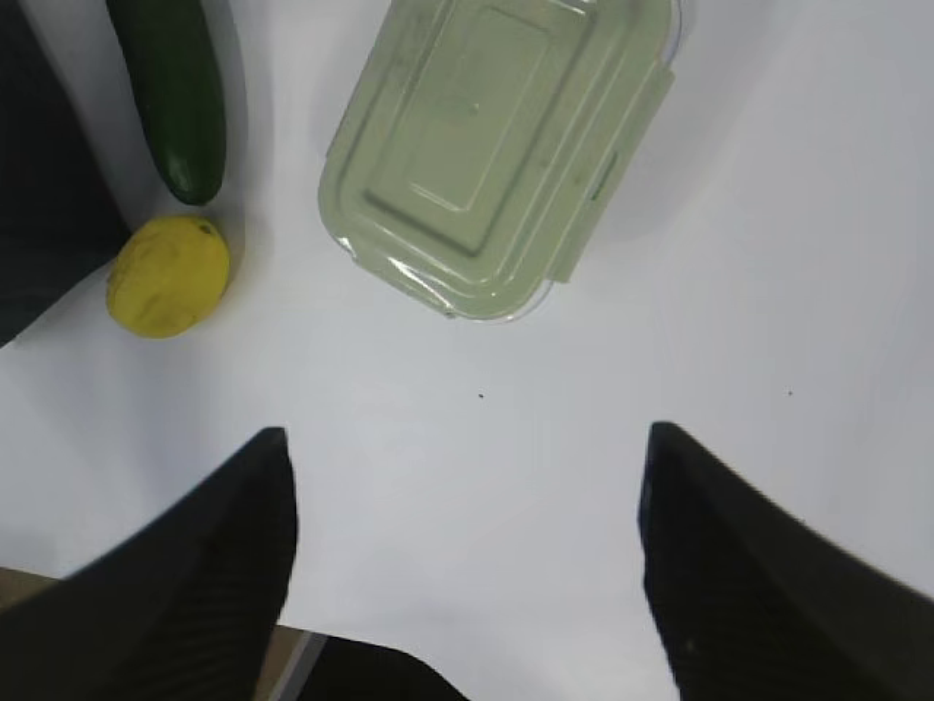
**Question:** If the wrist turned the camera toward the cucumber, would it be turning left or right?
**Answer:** Left.

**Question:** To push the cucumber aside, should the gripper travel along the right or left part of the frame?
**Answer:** Left.

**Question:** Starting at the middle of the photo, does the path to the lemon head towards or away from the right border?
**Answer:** Away from.

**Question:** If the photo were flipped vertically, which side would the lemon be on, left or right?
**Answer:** Left.

